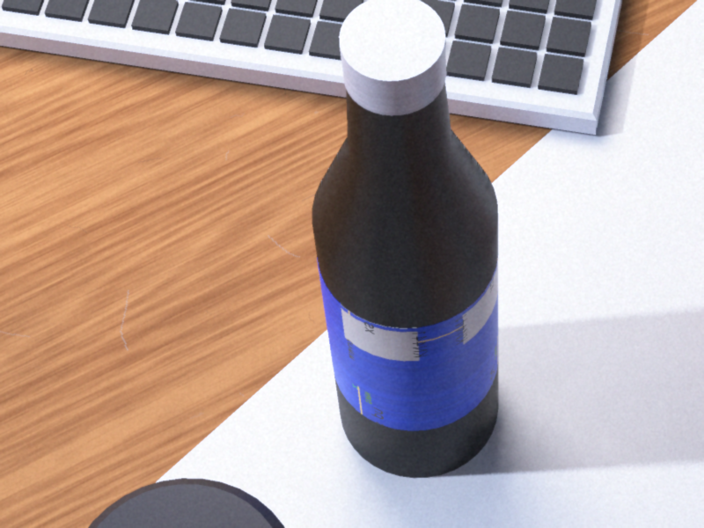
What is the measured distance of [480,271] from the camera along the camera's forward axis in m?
0.667

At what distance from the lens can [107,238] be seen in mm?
835

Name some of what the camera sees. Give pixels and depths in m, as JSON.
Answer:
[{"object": "bottle", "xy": [407, 253], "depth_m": 0.645}]

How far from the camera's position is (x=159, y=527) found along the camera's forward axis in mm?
650

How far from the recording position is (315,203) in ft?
2.194

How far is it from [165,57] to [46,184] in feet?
0.238

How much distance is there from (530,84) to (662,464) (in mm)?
168

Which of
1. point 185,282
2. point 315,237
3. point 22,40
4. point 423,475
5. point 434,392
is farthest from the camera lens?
point 22,40

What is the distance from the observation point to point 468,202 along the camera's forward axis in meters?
0.647

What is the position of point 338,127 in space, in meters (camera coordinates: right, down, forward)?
(-0.006, -0.056, 0.856)

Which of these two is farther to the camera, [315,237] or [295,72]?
[295,72]

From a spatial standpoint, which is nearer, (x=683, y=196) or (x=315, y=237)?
(x=315, y=237)

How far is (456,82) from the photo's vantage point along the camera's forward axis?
846mm

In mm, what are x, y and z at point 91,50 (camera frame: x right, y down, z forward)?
(-109, -89, 873)

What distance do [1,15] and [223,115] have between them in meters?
0.105

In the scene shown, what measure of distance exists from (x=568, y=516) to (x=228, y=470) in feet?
0.417

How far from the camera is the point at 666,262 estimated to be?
2.670 feet

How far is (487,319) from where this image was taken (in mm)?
699
